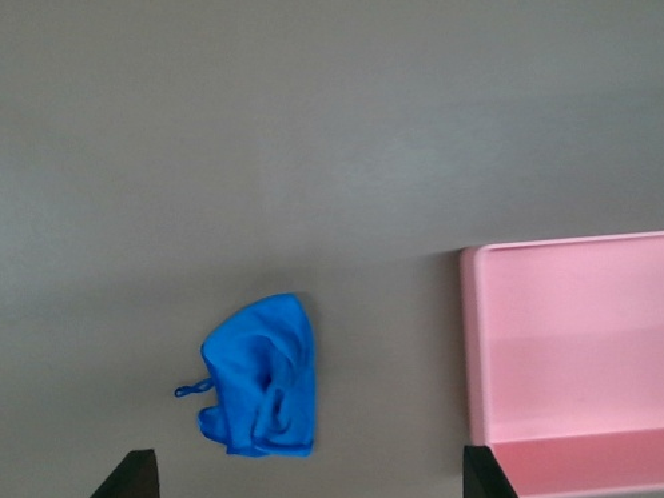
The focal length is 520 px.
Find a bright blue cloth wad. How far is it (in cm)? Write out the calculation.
Location: (259, 354)
Endpoints: (245, 309), (245, 454)
Span in the image = 454 - 309 = 145 px
Actual span: about 15.8 cm
Depth = focal length * actual span / span in the image = 520 * 15.8 / 145 = 56.7 cm
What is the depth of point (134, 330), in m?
0.56
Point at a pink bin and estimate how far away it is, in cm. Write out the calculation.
Location: (619, 347)
Endpoints: (612, 236), (633, 490)
Span in the image = sqrt((633 - 612)^2 + (490 - 236)^2) = 255 px
Actual span: about 25.5 cm
Depth = focal length * actual span / span in the image = 520 * 25.5 / 255 = 52.0 cm
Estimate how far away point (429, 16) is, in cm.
52.6
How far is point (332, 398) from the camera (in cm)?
57.6
